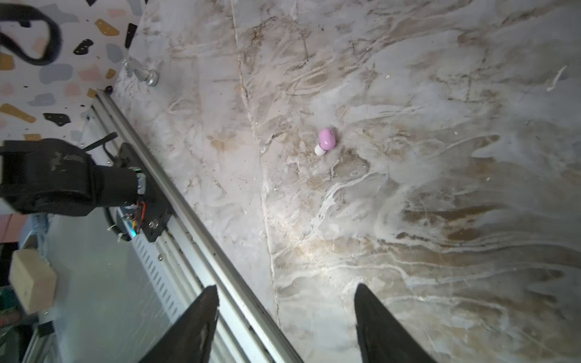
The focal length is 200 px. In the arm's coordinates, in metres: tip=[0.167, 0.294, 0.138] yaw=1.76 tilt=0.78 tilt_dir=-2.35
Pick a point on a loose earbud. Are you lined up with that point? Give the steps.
Loose earbud: pixel (326, 141)
Going straight down, the gripper lands at: (344, 251)
Error right in the image: about -0.010 m
Error up in the image: about 0.103 m
Image right, in the arm's axes = (cos(yaw), sin(yaw)) = (cos(1.76), sin(1.76)) = (-0.188, 0.982)
Image up, in the arm's axes = (-sin(yaw), cos(yaw)) = (-0.982, -0.188)
Move = error right * image right + error up * image up = -0.010 * (-0.188, 0.982) + 0.103 * (-0.982, -0.188) = (-0.099, -0.029) m
Target = tip + move = (0.167, 0.294) + (-0.099, -0.029) = (0.068, 0.265) m
Distance to move = sqrt((-0.099)^2 + (-0.029)^2) = 0.103 m
Lined up (within 0.02 m)? 0.103 >= 0.02, so no
